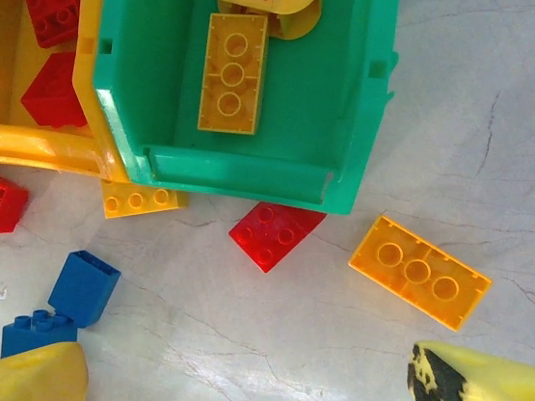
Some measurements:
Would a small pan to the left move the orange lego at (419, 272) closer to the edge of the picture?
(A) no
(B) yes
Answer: (B) yes
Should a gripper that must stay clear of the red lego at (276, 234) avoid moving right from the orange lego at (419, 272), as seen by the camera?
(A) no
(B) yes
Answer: (A) no
